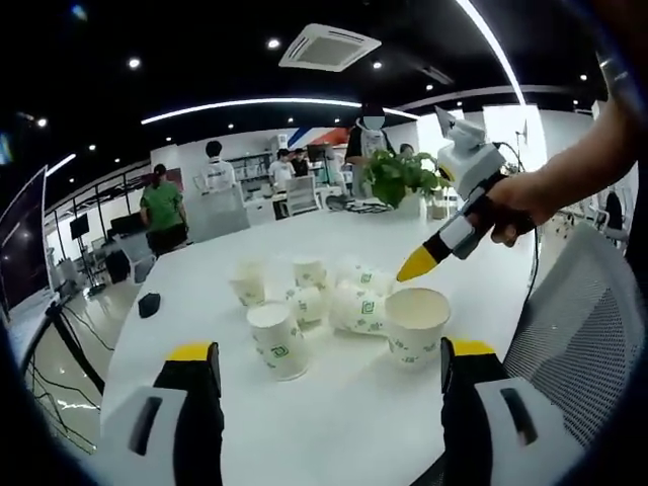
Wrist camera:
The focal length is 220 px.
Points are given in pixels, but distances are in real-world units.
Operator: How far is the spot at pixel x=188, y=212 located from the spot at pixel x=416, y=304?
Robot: ~64.7 inches
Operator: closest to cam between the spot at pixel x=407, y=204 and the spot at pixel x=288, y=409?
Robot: The spot at pixel x=288, y=409
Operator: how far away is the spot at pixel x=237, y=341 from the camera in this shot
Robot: ~11.5 inches
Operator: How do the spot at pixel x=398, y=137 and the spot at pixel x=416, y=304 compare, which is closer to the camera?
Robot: The spot at pixel x=416, y=304
